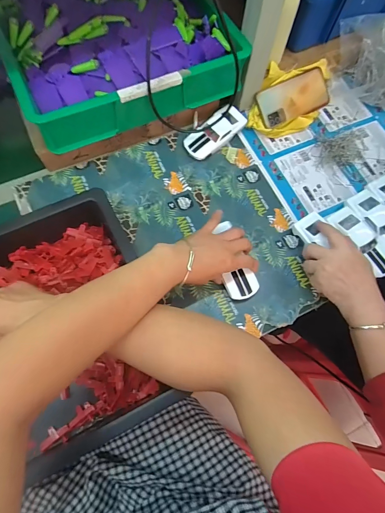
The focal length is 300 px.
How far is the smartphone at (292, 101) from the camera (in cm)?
60.5
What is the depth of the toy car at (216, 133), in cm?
58.2
